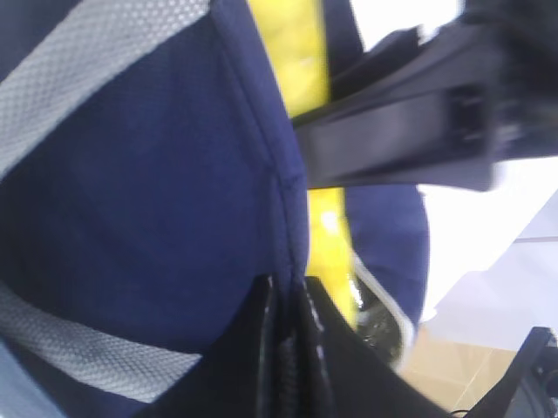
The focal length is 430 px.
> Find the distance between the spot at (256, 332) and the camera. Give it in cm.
8.6 centimetres
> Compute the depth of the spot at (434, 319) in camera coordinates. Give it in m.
1.443 metres
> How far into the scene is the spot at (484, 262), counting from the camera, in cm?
54.3 centimetres
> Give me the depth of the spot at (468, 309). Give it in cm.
131.0 centimetres
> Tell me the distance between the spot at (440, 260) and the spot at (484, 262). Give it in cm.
9.7 centimetres
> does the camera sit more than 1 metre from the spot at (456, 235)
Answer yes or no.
No
